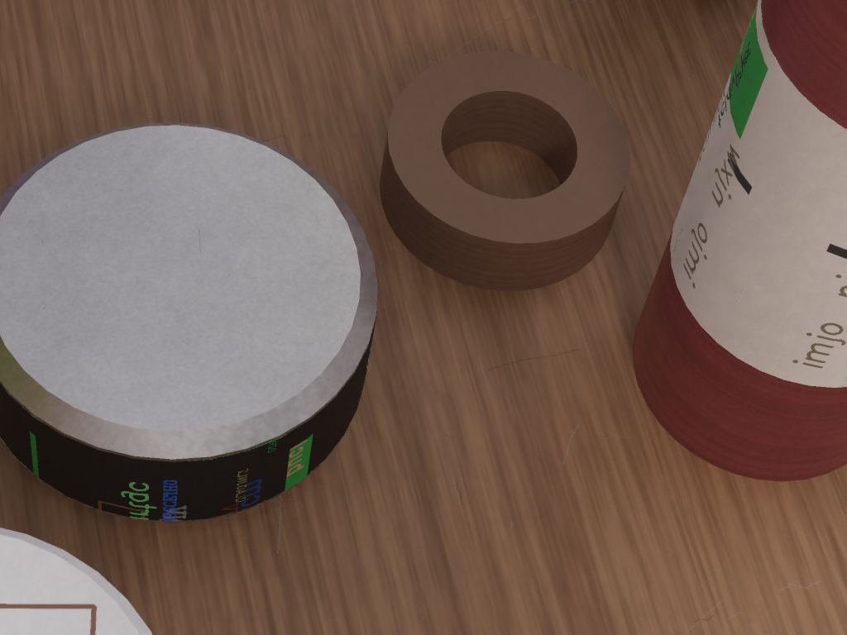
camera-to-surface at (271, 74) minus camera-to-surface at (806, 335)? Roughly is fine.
10 cm
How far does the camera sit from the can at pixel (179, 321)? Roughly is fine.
40 cm
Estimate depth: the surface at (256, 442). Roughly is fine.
39 cm
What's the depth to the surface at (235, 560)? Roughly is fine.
41 cm
